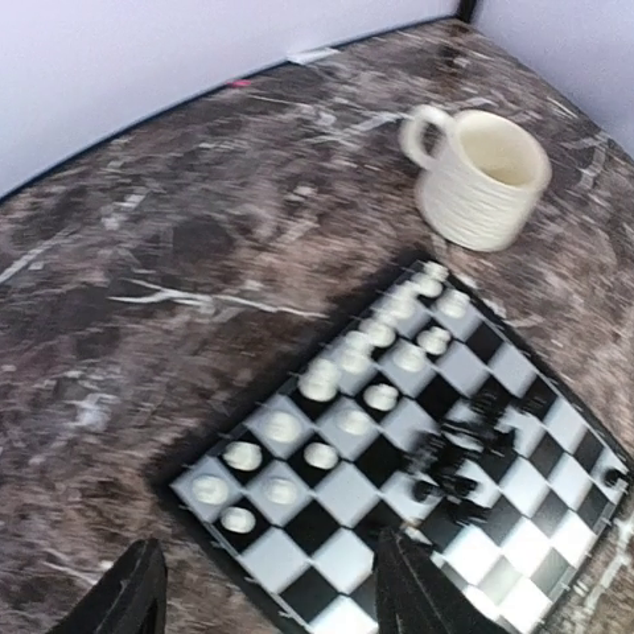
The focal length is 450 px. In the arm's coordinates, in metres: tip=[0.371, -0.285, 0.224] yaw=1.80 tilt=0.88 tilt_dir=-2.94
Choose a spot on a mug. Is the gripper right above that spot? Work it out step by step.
Mug: at (485, 178)
Going straight down, the gripper lands at: (261, 539)
Error right in the image: about 0.171 m
Error up in the image: about 0.236 m
Image right, in the arm's axes = (cos(yaw), sin(yaw)) = (cos(1.80), sin(1.80)) = (-0.227, 0.974)
Image up, in the arm's axes = (-sin(yaw), cos(yaw)) = (-0.974, -0.227)
Move = error right * image right + error up * image up = 0.171 * (-0.227, 0.974) + 0.236 * (-0.974, -0.227) = (-0.269, 0.113) m
Target = tip + move = (0.371, -0.285) + (-0.269, 0.113) = (0.102, -0.172) m
Distance to move = sqrt((-0.269)^2 + 0.113^2) = 0.292 m
Lined up (within 0.02 m)? 0.292 >= 0.02, so no
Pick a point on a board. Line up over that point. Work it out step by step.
Board: at (288, 494)
Going straight down, the gripper lands at: (261, 539)
Error right in the image: about 0.017 m
Error up in the image: about 0.030 m
Image right, in the arm's axes = (cos(yaw), sin(yaw)) = (cos(1.80), sin(1.80)) = (-0.227, 0.974)
Image up, in the arm's axes = (-sin(yaw), cos(yaw)) = (-0.974, -0.227)
Move = error right * image right + error up * image up = 0.017 * (-0.227, 0.974) + 0.030 * (-0.974, -0.227) = (-0.033, 0.010) m
Target = tip + move = (0.371, -0.285) + (-0.033, 0.010) = (0.338, -0.275) m
Distance to move = sqrt((-0.033)^2 + 0.010^2) = 0.034 m
Lined up already (within 0.02 m)? 0.034 >= 0.02, so no
